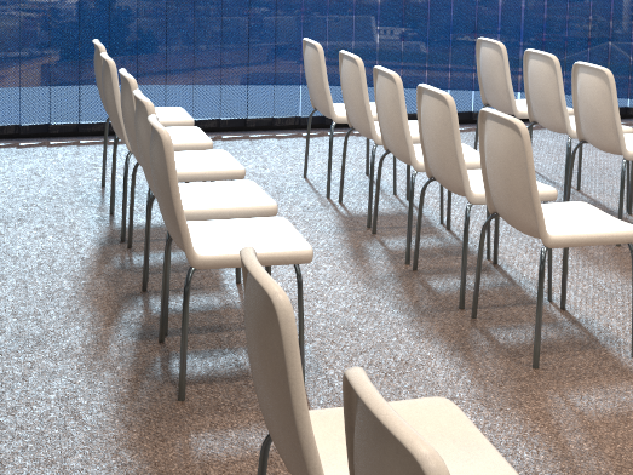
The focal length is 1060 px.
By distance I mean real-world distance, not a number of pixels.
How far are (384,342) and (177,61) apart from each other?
13.3ft

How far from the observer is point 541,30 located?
8459 millimetres

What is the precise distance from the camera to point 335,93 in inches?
318

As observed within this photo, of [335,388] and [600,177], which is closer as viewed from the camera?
[335,388]

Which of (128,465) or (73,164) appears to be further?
(73,164)

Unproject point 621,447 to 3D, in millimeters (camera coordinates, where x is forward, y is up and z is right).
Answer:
(3427, -632, 938)

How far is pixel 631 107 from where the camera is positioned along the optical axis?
8.85m

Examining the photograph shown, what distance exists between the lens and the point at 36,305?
4.45m

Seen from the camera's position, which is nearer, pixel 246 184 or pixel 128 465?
pixel 128 465

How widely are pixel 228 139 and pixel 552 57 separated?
2.76 m

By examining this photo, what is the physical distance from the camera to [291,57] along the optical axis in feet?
25.9

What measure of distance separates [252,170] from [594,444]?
12.4 feet

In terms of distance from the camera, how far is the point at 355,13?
311 inches

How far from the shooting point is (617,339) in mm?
4259

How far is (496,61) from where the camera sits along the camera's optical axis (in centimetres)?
641

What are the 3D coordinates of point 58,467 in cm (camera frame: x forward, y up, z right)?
(323, -65, -74)

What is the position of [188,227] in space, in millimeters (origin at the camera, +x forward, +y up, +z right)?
(3553, 37, -424)

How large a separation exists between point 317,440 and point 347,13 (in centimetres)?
590

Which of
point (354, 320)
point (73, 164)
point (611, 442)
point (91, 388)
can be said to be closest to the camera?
point (611, 442)

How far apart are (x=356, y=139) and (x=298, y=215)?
2.11 metres

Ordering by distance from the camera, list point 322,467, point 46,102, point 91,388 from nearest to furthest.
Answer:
point 322,467, point 91,388, point 46,102

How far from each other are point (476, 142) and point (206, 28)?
2181mm

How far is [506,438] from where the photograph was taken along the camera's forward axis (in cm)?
347
